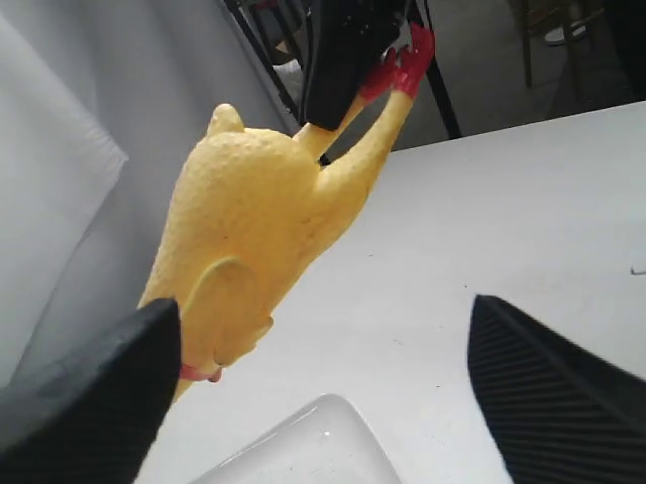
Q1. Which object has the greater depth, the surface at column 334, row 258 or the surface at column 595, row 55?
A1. the surface at column 595, row 55

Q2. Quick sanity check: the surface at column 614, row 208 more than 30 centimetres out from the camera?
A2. yes

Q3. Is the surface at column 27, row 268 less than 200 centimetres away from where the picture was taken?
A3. yes

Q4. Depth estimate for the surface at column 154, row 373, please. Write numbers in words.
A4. ten centimetres

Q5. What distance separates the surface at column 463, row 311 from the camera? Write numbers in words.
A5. fifty-one centimetres

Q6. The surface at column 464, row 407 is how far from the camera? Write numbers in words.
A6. forty-one centimetres

